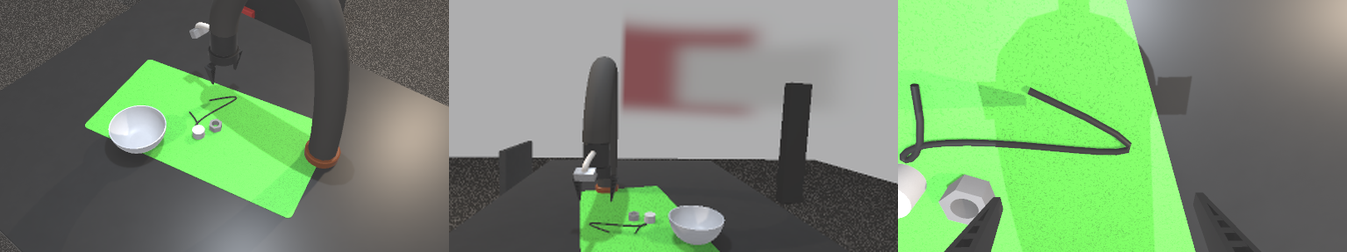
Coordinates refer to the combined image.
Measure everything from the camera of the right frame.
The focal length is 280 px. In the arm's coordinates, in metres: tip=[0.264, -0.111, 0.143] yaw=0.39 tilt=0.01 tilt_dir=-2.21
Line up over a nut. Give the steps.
Nut: pixel (966, 190)
Where the gripper would land: (1096, 112)
Offset right in the image ≈ -0.093 m
Offset up in the image ≈ -0.054 m
Image right, in the arm's axes = (cos(yaw), sin(yaw)) = (cos(0.39), sin(0.39)) = (0.925, 0.380)
Image up, in the arm's axes = (-sin(yaw), cos(yaw)) = (-0.380, 0.925)
Move = offset right * image right + offset up * image up = -0.093 * (0.925, 0.380) + (-0.054) * (-0.380, 0.925) = (-0.066, -0.085) m
New position = tip + move = (0.264, -0.111) + (-0.066, -0.085) = (0.198, -0.196) m
Distance to move = sqrt((-0.066)^2 + (-0.085)^2) = 0.108 m
Already lined up (within 0.02 m)? 0.108 >= 0.02, so no
